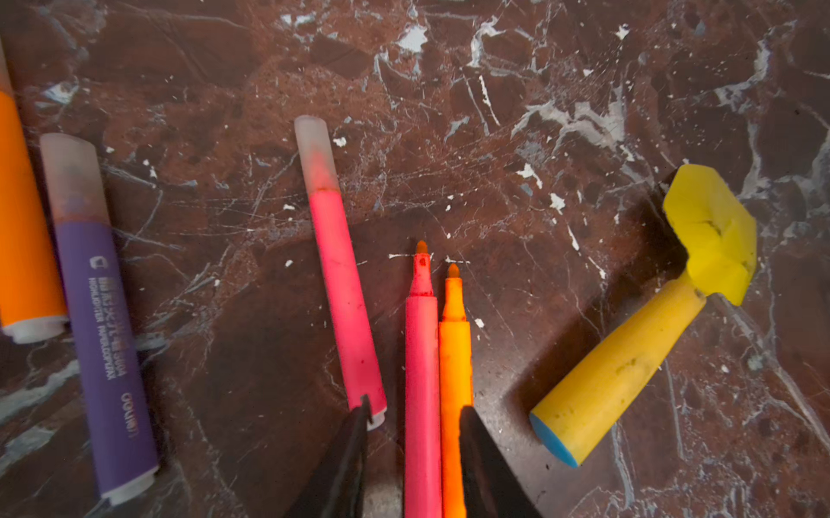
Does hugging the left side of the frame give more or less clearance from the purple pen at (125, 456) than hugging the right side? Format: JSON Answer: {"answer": "less"}
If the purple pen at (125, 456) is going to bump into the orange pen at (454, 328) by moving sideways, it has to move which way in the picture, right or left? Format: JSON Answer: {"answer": "right"}
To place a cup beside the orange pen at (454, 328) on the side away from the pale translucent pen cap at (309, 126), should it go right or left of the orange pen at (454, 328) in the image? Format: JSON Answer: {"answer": "right"}
